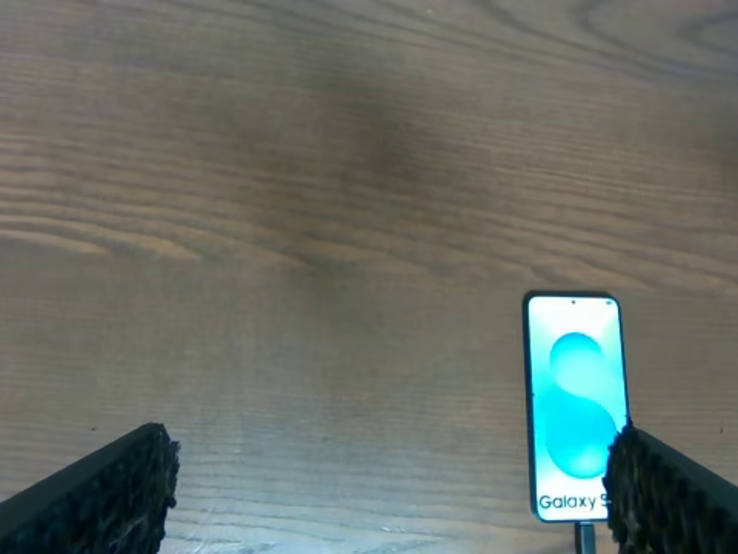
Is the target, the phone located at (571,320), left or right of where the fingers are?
right
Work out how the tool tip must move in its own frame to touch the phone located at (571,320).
right by 5.1 inches, down by 4.7 inches, forward by 9.7 inches
